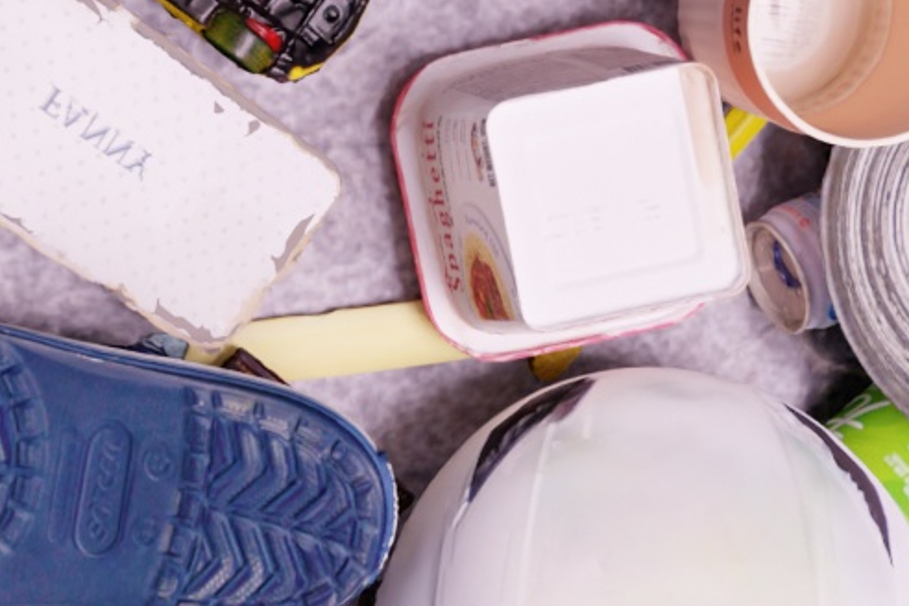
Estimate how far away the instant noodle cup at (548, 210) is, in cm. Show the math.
Edges: (407, 221), (731, 158)
Physical span ≈ 11.6 cm
Apparent span = √((731 - 407)² + (221 - 158)²) = 330 px
Focal length ≈ 1700 px
Distance = focal length · physical span / apparent span = 1700 · 11.6 / 330 = 59.8 cm
